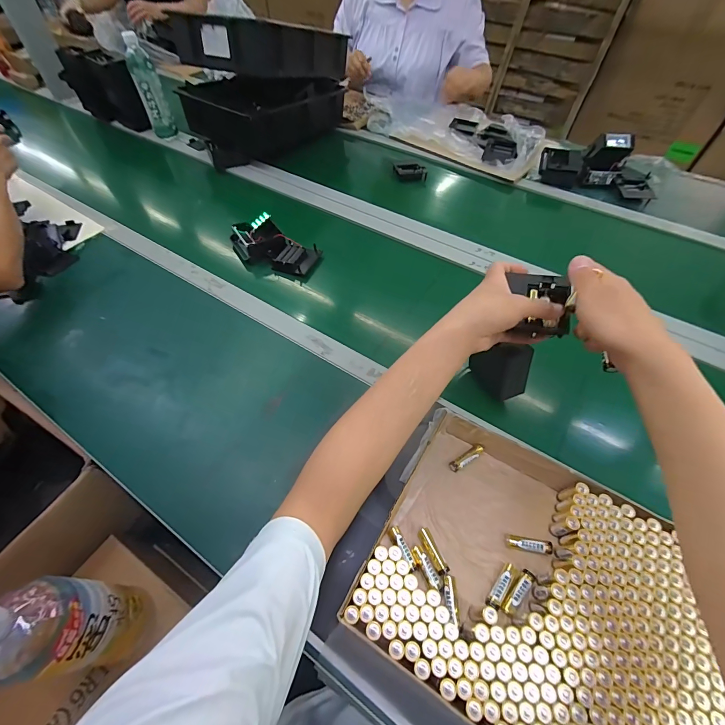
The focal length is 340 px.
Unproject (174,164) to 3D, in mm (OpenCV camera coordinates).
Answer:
(-607, -636, 1097)

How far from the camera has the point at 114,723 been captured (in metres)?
0.178

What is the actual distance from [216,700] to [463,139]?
125.9cm

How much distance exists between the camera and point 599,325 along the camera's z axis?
0.329 m

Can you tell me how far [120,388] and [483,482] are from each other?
56.8cm

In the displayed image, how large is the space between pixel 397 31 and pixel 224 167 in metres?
0.836

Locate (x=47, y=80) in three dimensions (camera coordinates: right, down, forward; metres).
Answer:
(-1.076, -0.964, 1.164)

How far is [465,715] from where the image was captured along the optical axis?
0.918ft

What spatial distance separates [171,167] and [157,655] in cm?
131.0

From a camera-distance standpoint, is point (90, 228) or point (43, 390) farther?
point (90, 228)

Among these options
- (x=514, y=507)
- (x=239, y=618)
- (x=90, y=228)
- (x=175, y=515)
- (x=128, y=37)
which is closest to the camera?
(x=239, y=618)

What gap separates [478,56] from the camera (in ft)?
4.061

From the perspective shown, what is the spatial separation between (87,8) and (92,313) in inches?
84.13

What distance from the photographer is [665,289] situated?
1.441m

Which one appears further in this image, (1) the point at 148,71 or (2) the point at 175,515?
(1) the point at 148,71

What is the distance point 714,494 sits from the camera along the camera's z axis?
0.259 m

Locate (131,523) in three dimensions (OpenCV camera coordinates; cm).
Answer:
(-39.6, 27.6, 58.3)

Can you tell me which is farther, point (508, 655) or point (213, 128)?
point (213, 128)

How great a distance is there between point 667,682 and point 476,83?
1529 mm

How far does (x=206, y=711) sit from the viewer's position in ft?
0.630

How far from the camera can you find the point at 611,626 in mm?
315

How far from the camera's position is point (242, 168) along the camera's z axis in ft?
3.033

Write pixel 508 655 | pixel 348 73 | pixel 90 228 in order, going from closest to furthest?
pixel 508 655 → pixel 90 228 → pixel 348 73
